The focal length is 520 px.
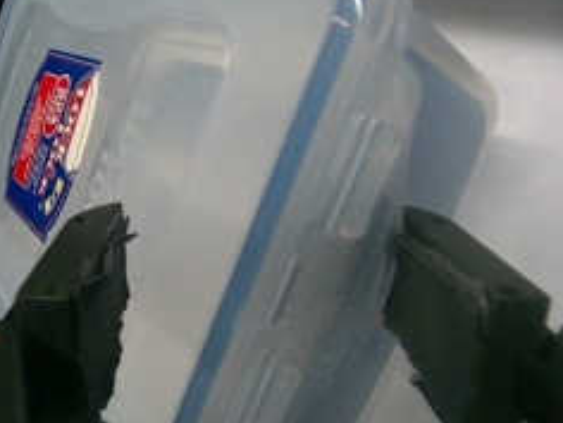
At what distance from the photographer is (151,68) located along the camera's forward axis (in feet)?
0.446

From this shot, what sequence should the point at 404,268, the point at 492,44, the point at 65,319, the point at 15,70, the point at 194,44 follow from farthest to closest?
the point at 15,70
the point at 492,44
the point at 194,44
the point at 404,268
the point at 65,319

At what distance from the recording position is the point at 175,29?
12.6 cm

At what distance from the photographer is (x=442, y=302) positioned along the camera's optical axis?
81 mm

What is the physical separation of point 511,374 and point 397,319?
0.076ft

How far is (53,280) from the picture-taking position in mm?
67

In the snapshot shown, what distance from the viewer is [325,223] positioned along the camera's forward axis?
0.260ft

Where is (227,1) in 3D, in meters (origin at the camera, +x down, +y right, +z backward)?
(-0.042, -0.011, -0.102)

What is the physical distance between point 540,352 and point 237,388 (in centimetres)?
4.3

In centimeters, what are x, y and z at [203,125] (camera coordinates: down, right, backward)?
(-1.7, -1.5, -10.1)

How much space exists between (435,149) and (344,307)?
0.043 m

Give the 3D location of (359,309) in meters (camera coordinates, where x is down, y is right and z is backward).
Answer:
(0.017, 0.013, -0.094)

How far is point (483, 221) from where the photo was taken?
147 mm

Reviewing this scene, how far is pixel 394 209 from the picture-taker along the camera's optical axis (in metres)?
0.090

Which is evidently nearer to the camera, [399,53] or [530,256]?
[399,53]

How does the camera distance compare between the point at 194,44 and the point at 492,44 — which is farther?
the point at 492,44

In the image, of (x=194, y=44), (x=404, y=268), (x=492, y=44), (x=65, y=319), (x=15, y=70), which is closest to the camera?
(x=65, y=319)

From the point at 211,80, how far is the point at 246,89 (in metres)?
0.015

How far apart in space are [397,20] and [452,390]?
5.4cm

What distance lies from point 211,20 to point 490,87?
0.086m

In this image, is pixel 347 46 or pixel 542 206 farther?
pixel 542 206

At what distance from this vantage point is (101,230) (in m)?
0.083

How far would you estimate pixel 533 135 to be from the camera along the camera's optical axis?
0.148 meters
